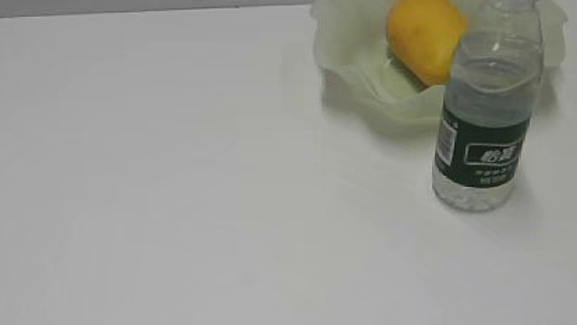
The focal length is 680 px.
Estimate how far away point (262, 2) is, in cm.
68.3
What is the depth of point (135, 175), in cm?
52.2
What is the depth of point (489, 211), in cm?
49.3
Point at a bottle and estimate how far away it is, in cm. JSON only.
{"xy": [495, 81], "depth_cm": 41.6}
